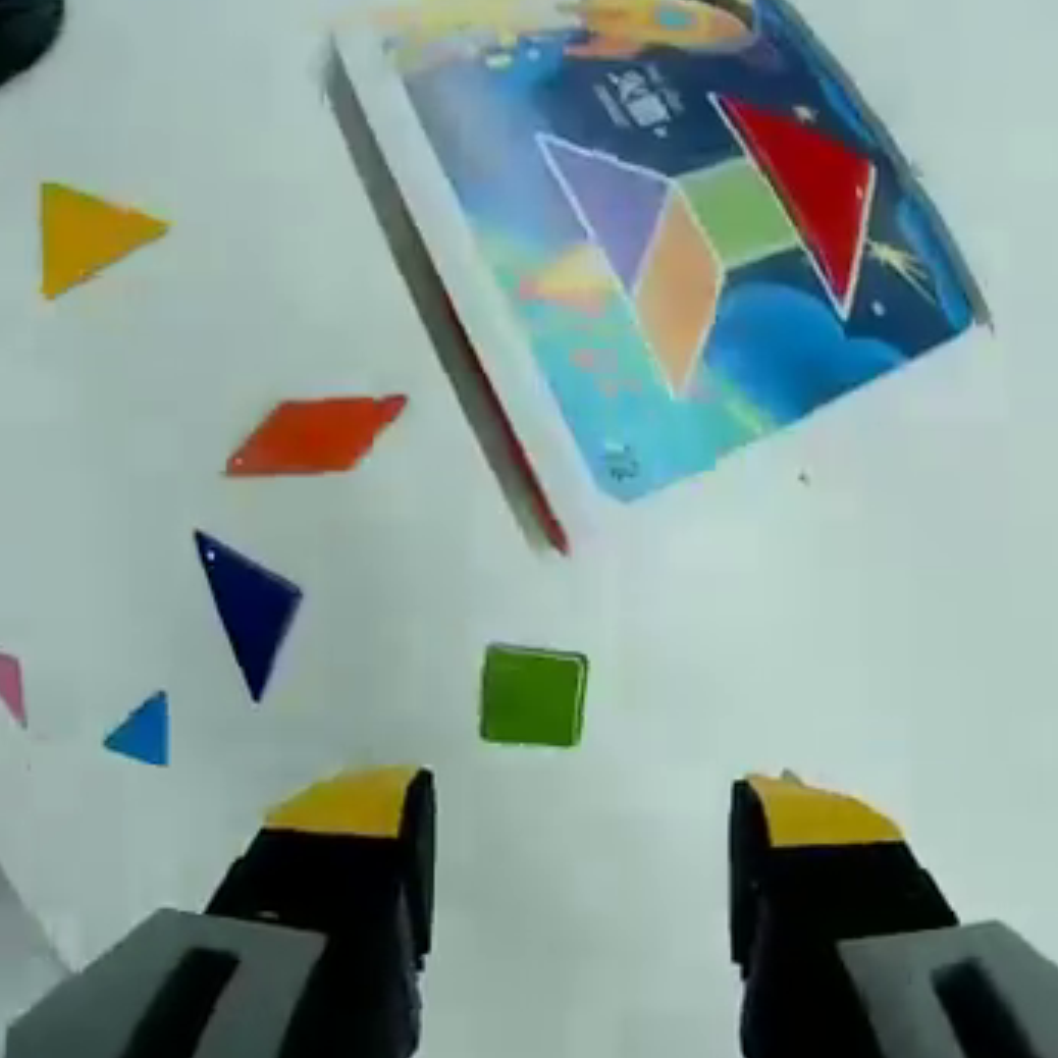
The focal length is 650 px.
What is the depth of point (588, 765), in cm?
19.4
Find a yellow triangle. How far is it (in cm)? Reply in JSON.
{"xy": [90, 233], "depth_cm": 18.1}
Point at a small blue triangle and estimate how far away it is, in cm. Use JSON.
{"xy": [142, 729], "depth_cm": 17.5}
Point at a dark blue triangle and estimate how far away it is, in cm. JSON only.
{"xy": [246, 610], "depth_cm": 18.3}
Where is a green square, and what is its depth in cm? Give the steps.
Pixel: (533, 695)
Edges: (478, 692), (585, 701)
Size in the image = sqrt((585 - 478)^2 + (701 - 692)^2) = 107 px
Physical size ≈ 3.4 cm
Distance from the camera = focal length * physical size / size in the image = 650 * 3.4 / 107 = 20.7 cm
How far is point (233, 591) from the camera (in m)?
0.183
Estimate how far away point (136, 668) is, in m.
0.176
